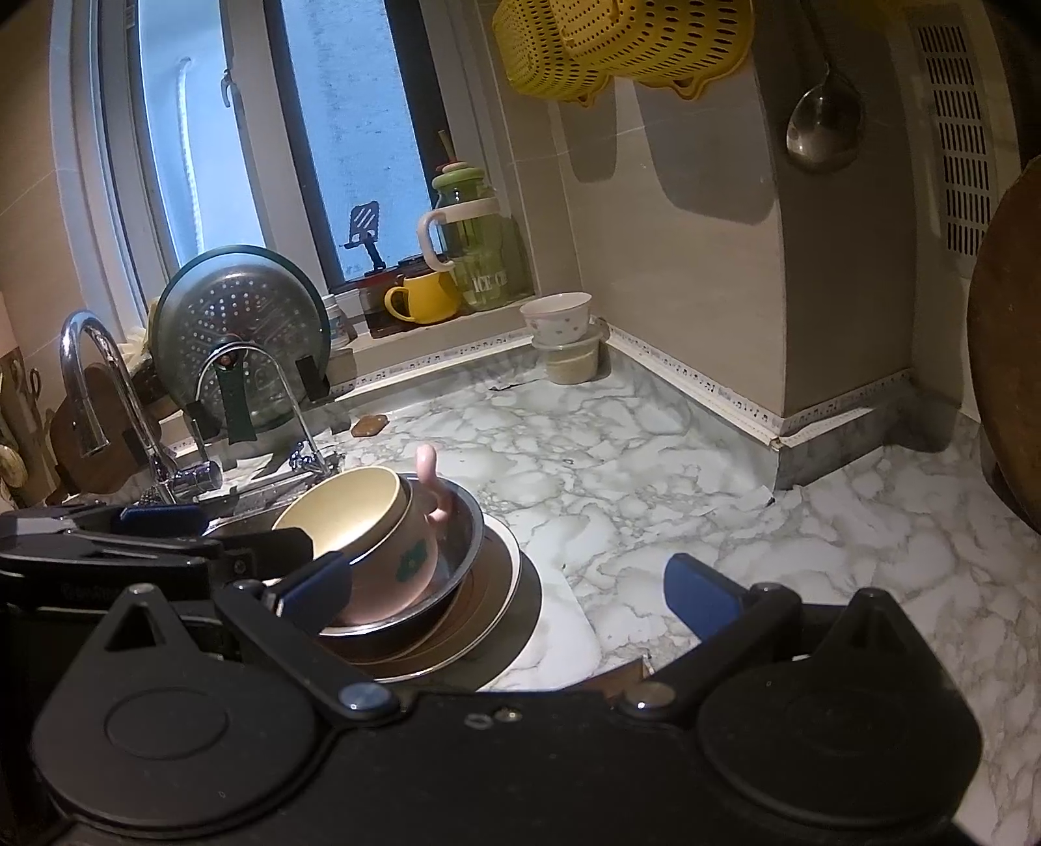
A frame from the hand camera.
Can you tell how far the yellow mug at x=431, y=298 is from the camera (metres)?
0.753 metres
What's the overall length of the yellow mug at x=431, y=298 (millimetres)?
119 millimetres
